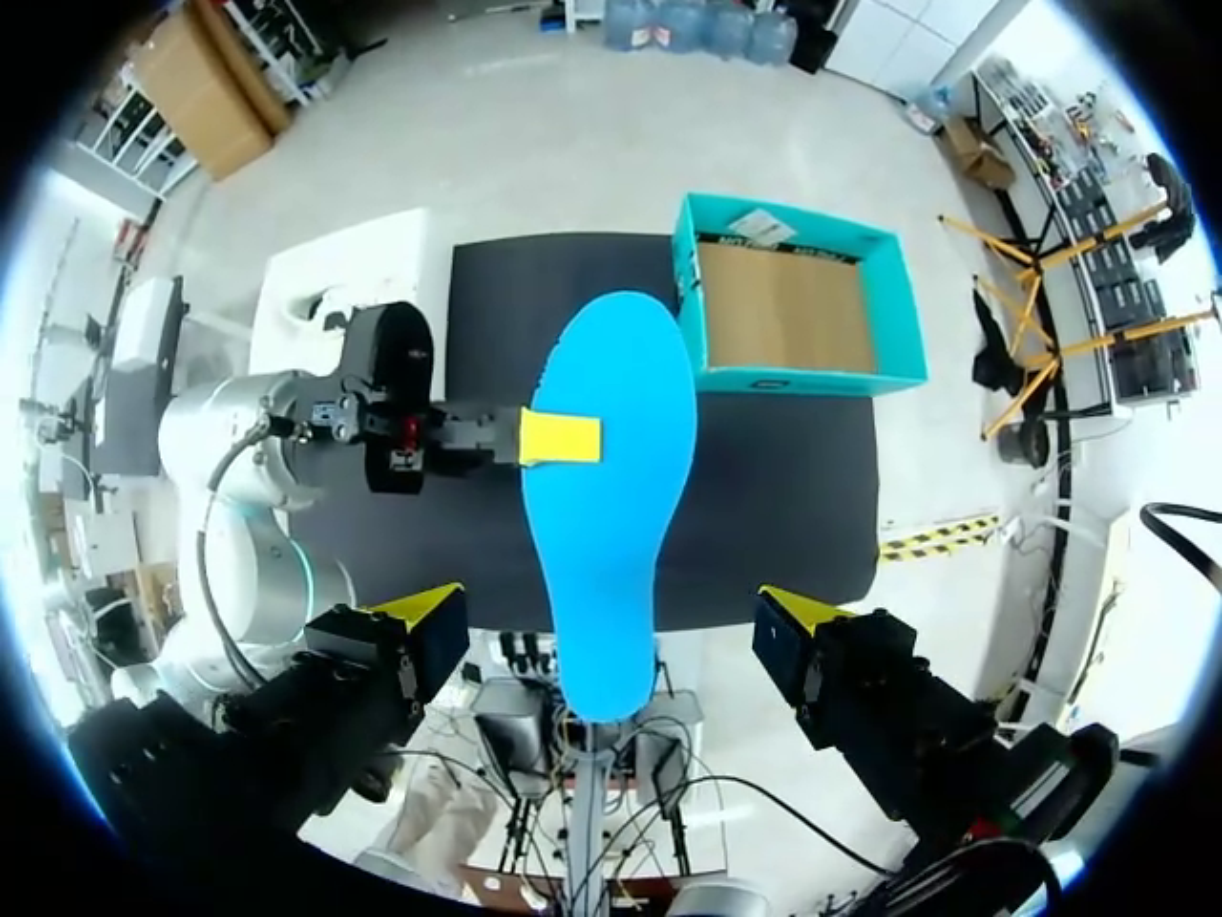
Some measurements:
In this image, is the insole located at (x=608, y=497) narrower than 0.12 metres? Write 1 for yes and 0 for no. 1
Compute the depth of the shoebox located at (x=793, y=308) in camera coordinates. About 0.661 metres from the camera.
Quick check: how far is the insole located at (x=608, y=497) from the shoebox located at (x=793, y=308)? Approximately 0.629 metres.
